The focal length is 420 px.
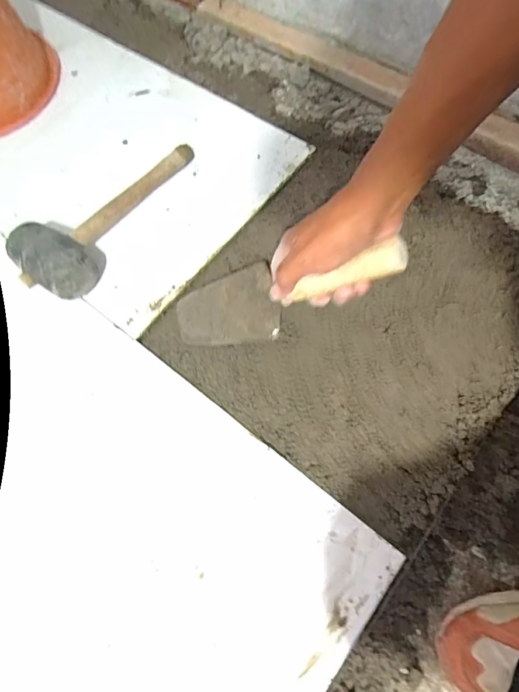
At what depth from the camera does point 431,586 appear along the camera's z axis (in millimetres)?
462

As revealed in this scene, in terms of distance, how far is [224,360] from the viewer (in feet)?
1.736

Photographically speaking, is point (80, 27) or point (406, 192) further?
point (80, 27)

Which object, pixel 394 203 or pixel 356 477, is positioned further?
pixel 356 477

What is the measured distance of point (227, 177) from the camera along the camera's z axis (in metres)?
0.641

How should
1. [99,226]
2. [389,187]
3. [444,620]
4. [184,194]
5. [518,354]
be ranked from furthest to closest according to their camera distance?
[184,194] → [99,226] → [518,354] → [444,620] → [389,187]

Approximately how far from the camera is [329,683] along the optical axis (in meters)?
0.400

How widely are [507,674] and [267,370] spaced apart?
1.235 feet

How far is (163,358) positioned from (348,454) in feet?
0.833

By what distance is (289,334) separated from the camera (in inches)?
20.95

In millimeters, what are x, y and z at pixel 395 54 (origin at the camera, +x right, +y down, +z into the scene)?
(252, -541, 763)

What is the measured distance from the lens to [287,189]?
24.29 inches

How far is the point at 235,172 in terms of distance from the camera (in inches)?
25.22

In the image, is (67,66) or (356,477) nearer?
(356,477)

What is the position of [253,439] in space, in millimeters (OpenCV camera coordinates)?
(-7, 109, 489)

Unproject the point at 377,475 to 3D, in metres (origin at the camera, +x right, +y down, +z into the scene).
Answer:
(0.131, 0.143, 0.465)

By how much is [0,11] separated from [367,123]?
607mm

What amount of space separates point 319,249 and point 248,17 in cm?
74.8

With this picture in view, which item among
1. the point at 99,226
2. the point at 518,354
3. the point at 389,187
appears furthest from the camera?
the point at 99,226

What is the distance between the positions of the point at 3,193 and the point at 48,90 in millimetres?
224

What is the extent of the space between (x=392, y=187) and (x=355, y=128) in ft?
1.568

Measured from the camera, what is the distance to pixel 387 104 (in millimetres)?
738

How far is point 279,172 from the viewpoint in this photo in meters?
0.630
